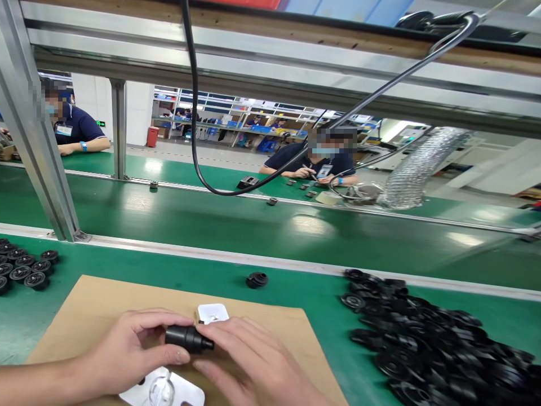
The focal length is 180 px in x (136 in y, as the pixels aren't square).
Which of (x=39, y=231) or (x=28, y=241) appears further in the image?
(x=39, y=231)

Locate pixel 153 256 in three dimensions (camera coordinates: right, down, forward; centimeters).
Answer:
(-24.5, 17.2, 35.6)

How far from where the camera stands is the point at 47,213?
193mm

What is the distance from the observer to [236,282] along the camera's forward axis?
0.427 meters

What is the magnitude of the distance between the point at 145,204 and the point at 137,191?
122mm

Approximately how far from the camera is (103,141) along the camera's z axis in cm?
67.3

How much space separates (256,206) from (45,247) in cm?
76.4

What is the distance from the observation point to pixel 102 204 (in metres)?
0.432

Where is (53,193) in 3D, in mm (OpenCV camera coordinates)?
(-348, -22, 174)

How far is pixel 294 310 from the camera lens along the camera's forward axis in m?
0.428

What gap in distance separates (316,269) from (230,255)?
23.9 centimetres

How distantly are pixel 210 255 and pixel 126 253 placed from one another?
0.701 feet

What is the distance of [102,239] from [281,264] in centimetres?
48.1

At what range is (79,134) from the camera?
65.5cm

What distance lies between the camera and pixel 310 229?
87.4 centimetres

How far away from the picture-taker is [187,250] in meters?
0.429

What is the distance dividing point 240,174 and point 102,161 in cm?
91.1

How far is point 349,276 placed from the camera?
641 millimetres

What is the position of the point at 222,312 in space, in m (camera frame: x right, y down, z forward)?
(-0.072, 0.253, 0.317)
